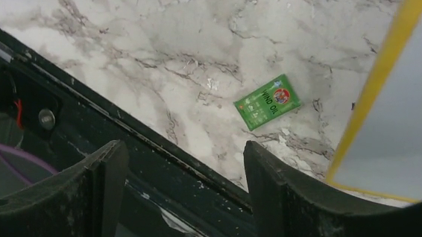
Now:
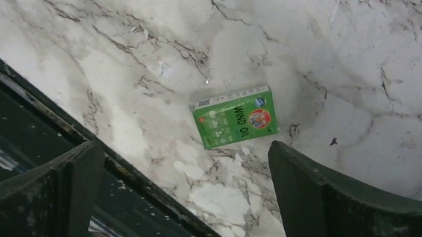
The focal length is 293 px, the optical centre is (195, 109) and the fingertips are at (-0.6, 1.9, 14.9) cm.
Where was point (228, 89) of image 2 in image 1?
[258, 85]
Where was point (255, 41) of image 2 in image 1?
[266, 47]
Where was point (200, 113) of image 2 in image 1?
[239, 103]
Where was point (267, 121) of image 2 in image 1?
[287, 96]
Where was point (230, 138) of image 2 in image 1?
[265, 117]
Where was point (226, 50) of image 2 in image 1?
[249, 58]
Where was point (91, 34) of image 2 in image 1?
[164, 73]
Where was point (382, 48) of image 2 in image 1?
[358, 24]
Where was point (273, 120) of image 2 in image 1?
[292, 95]
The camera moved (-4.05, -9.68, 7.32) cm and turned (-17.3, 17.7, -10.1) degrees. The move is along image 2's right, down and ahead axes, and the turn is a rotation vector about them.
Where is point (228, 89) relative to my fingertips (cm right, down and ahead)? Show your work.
Match in image 1: (258, 85)
Lens distortion: small
Corrected for the turn = (258, 85) rotated by (17.3, -17.7, 10.1) degrees = (179, -4)
Shift in y = -4 - 89 = -93 px
Pixels from centre = -4 - 109 = -113 px
Depth = (focal length * move down - pixels from centre * move ahead) / shift = (293 * (-9.68) - (-113) * 7.32) / (-93) = (-2836.24 - (-827.16)) / (-93) = -2009.08 / (-93) = 21.6 cm
Right of the camera = (x - centre x) * depth / focal length = (228 - 195) * 21.6 / 293 = 2.4 cm
Down from the camera = (y - centre y) * depth / focal length = (89 - 109) * 21.6 / 293 = -1.5 cm
From the fingertips = (right, down, depth) - fingertips = (2.4, -1.5, 21.6) - (-0.6, 1.9, 14.9) = (3.0, -3.4, 6.7) cm
If I closed now, would that point be between the fingertips? no
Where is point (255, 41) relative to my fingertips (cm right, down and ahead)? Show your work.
Match in image 1: (266, 47)
Lens distortion: small
Corrected for the turn = (266, 47) rotated by (17.3, -17.7, 10.1) degrees = (195, -44)
Shift in y = -44 - 41 = -85 px
Pixels from centre = -44 - 109 = -153 px
Depth = (focal length * move down - pixels from centre * move ahead) / shift = (293 * (-9.68) - (-153) * 7.32) / (-85) = (-2836.24 - (-1119.96)) / (-85) = -1716.28 / (-85) = 20.2 cm
Right of the camera = (x - centre x) * depth / focal length = (255 - 195) * 20.2 / 293 = 4.1 cm
Down from the camera = (y - centre y) * depth / focal length = (41 - 109) * 20.2 / 293 = -4.7 cm
From the fingertips = (right, down, depth) - fingertips = (4.1, -4.7, 20.2) - (-0.6, 1.9, 14.9) = (4.7, -6.6, 5.3) cm
If I closed now, would that point be between the fingertips? no
